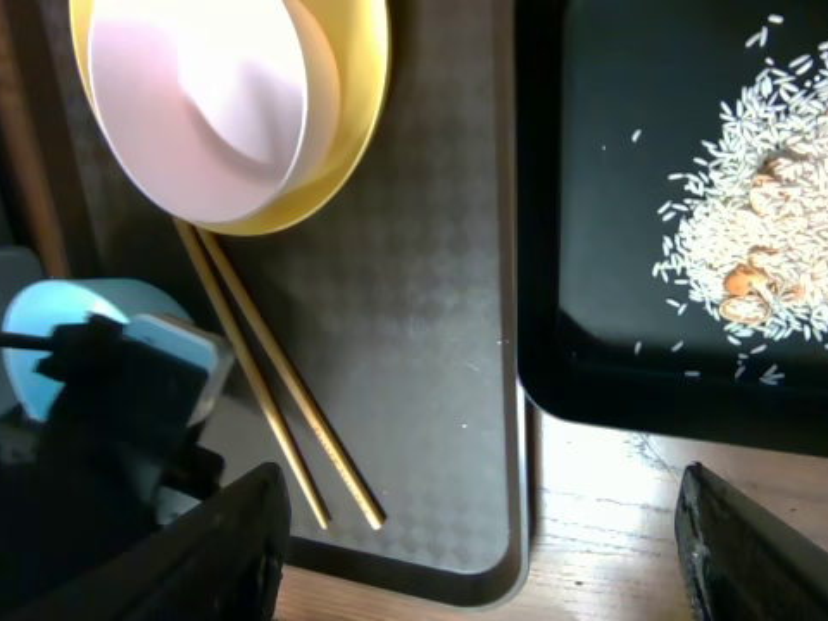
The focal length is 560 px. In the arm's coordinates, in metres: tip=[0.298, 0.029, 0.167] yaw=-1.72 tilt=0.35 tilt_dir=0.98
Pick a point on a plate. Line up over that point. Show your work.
Plate: pixel (364, 54)
Where the gripper would land: (599, 282)
Error right in the picture ≈ -0.108 m
Error up in the picture ≈ 0.100 m
Picture right, in the arm's axes = (cos(yaw), sin(yaw)) = (cos(-1.72), sin(-1.72)) = (-0.149, -0.989)
Picture up, in the arm's axes = (-sin(yaw), cos(yaw)) = (0.989, -0.149)
Move = error right × picture right + error up × picture up = -0.108 × (-0.149, -0.989) + 0.100 × (0.989, -0.149) = (0.115, 0.092) m
New position = tip + move = (0.298, 0.029) + (0.115, 0.092) = (0.413, 0.121) m
Distance to move = √(0.115² + 0.092²) = 0.147 m
Lined up before the move (within 0.02 m)? 0.147 ≥ 0.02, so no
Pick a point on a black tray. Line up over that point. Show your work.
Black tray: pixel (628, 62)
Where the gripper would land: (599, 282)
Error right in the picture ≈ 0.007 m
Error up in the picture ≈ 0.093 m
Picture right, in the arm's axes = (cos(yaw), sin(yaw)) = (cos(-1.72), sin(-1.72)) = (-0.149, -0.989)
Picture up, in the arm's axes = (-sin(yaw), cos(yaw)) = (0.989, -0.149)
Move = error right × picture right + error up × picture up = 0.007 × (-0.149, -0.989) + 0.093 × (0.989, -0.149) = (0.091, -0.021) m
New position = tip + move = (0.298, 0.029) + (0.091, -0.021) = (0.389, 0.008) m
Distance to move = √(0.091² + (-0.021)²) = 0.093 m
Lined up before the move (within 0.02 m)? 0.093 ≥ 0.02, so no
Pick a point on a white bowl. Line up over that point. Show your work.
White bowl: pixel (214, 76)
Where the gripper would land: (599, 282)
Error right in the picture ≈ -0.200 m
Error up in the picture ≈ 0.095 m
Picture right, in the arm's axes = (cos(yaw), sin(yaw)) = (cos(-1.72), sin(-1.72)) = (-0.149, -0.989)
Picture up, in the arm's axes = (-sin(yaw), cos(yaw)) = (0.989, -0.149)
Move = error right × picture right + error up × picture up = -0.200 × (-0.149, -0.989) + 0.095 × (0.989, -0.149) = (0.124, 0.184) m
New position = tip + move = (0.298, 0.029) + (0.124, 0.184) = (0.422, 0.213) m
Distance to move = √(0.124² + 0.184²) = 0.222 m
Lined up before the move (within 0.02 m)? 0.222 ≥ 0.02, so no
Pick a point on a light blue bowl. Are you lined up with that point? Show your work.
Light blue bowl: pixel (54, 302)
Where the gripper would land: (599, 282)
Error right in the picture ≈ -0.290 m
Error up in the picture ≈ -0.022 m
Picture right, in the arm's axes = (cos(yaw), sin(yaw)) = (cos(-1.72), sin(-1.72)) = (-0.149, -0.989)
Picture up, in the arm's axes = (-sin(yaw), cos(yaw)) = (0.989, -0.149)
Move = error right × picture right + error up × picture up = -0.290 × (-0.149, -0.989) + (-0.022) × (0.989, -0.149) = (0.021, 0.290) m
New position = tip + move = (0.298, 0.029) + (0.021, 0.290) = (0.319, 0.319) m
Distance to move = √(0.021² + 0.290²) = 0.291 m
Lined up (within 0.02 m)? 0.291 ≥ 0.02, so no
